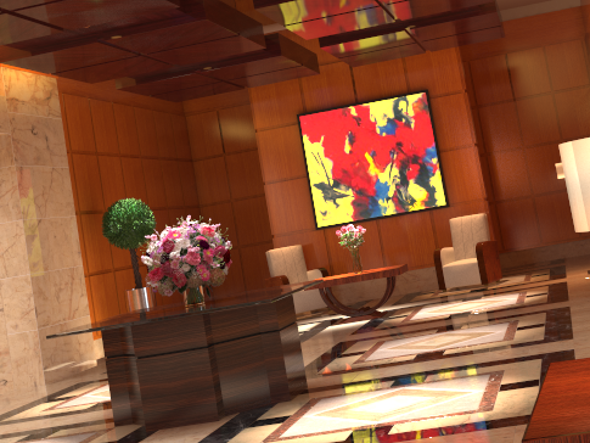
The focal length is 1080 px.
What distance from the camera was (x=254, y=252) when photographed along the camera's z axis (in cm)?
1856

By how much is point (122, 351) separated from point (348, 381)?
1660 mm

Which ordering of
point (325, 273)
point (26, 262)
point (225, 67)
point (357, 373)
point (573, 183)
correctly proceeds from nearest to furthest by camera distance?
1. point (573, 183)
2. point (357, 373)
3. point (26, 262)
4. point (225, 67)
5. point (325, 273)

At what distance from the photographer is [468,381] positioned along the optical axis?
7.12 metres

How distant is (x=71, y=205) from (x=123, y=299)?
2.30 metres

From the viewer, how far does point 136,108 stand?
16626mm

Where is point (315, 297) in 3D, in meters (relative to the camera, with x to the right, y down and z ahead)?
(0.30, 1.04, 15.20)

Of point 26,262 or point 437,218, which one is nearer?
point 26,262

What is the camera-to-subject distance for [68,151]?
1415cm

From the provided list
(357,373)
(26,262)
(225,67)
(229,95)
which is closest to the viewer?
(357,373)

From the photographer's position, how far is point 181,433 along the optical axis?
7.18 metres

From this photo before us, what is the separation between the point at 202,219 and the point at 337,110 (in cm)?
398

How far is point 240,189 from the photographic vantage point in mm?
18593

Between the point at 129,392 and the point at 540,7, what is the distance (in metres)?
11.7

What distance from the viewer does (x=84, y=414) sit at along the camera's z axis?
9022mm

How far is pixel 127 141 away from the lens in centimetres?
1605

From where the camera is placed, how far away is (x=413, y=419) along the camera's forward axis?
6.20 meters

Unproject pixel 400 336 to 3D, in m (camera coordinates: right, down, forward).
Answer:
(1.02, 1.09, 10.45)

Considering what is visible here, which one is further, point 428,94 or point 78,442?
point 428,94

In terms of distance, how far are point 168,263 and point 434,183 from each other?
826cm

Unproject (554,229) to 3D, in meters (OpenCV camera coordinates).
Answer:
(4.19, 0.13, 17.36)

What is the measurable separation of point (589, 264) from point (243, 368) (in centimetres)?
870

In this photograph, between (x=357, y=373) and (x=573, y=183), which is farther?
(x=357, y=373)
